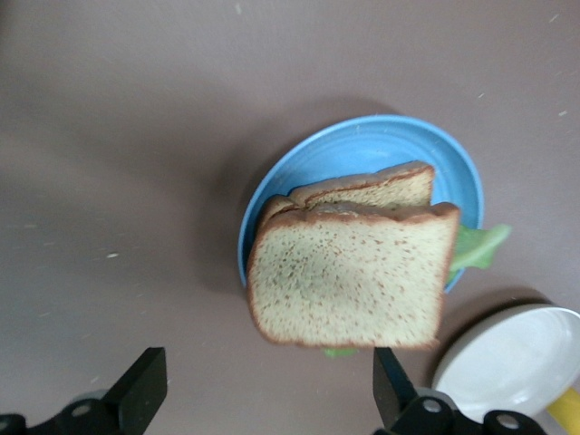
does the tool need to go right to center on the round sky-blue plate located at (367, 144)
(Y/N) Y.
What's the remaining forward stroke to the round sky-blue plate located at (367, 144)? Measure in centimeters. 8.6 cm ahead.
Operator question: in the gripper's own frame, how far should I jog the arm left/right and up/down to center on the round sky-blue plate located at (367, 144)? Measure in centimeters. Move 6.1 cm to the right and 10.8 cm up.
